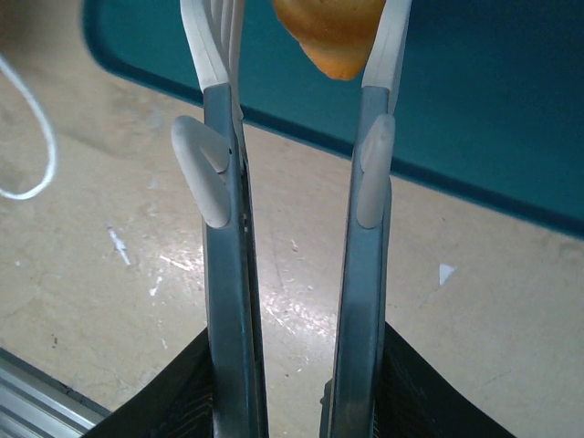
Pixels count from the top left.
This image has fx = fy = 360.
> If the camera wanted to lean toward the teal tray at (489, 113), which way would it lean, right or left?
right
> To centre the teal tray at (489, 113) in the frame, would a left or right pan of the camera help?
right
